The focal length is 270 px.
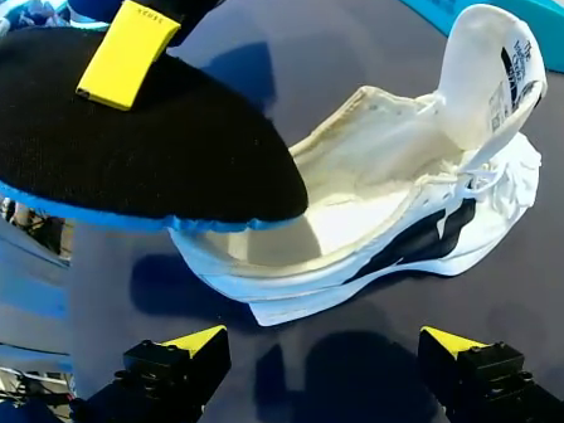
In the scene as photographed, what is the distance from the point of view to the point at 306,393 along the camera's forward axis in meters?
0.164

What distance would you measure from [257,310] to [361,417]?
114mm

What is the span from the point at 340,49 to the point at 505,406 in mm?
421

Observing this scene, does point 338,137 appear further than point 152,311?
No

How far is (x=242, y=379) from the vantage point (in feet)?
0.586

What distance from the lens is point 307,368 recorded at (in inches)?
6.78

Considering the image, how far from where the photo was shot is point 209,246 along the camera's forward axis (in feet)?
0.380

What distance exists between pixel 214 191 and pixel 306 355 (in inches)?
6.18

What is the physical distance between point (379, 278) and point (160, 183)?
17.3 centimetres

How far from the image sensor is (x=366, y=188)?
0.601ft

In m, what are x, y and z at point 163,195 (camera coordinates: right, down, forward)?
(-0.033, -0.005, 0.067)

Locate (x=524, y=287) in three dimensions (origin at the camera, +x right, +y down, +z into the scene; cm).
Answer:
(20.5, 6.2, 14.9)

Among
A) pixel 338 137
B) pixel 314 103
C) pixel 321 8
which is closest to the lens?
pixel 338 137

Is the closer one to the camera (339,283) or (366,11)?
(339,283)

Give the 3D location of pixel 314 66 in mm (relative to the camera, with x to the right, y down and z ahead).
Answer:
(37, -202, 325)

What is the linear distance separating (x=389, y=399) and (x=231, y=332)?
0.136 metres

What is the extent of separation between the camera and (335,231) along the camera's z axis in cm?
18.5

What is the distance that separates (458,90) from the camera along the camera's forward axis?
10.6cm

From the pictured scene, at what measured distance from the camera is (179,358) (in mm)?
73

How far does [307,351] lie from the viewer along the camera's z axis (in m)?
0.178

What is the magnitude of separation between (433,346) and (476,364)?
31 mm

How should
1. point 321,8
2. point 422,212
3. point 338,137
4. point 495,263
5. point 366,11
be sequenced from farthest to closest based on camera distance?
point 321,8
point 366,11
point 495,263
point 338,137
point 422,212

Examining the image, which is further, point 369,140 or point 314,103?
point 314,103
